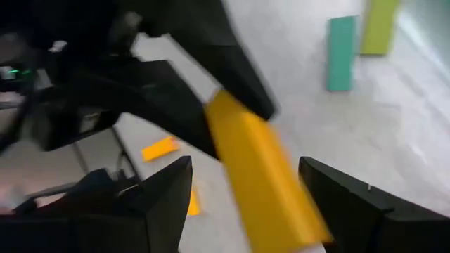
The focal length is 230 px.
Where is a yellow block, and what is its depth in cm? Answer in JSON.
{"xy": [282, 218], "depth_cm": 6.7}
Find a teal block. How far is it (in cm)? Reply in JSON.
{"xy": [342, 24], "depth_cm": 23.3}
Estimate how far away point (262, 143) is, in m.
0.081
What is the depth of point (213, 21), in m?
0.086
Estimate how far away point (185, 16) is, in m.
0.086
